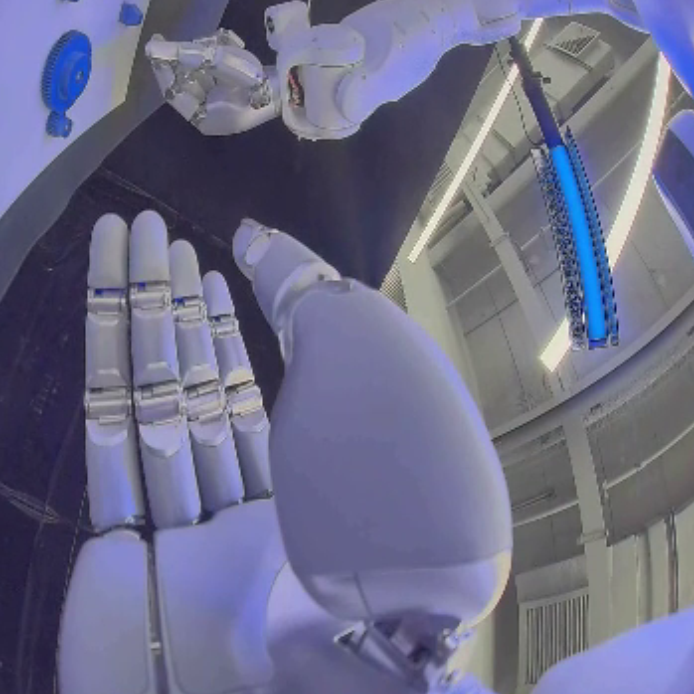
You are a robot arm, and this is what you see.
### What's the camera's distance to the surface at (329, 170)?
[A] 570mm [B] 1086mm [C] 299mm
B

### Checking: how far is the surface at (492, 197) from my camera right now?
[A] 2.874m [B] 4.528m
A

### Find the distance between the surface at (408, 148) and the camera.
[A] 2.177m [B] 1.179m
B

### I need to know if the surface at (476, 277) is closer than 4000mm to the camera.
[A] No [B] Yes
B

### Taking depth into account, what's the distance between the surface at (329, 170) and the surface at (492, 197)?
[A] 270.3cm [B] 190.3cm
A

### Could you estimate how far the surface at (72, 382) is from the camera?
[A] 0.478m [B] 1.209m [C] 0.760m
A

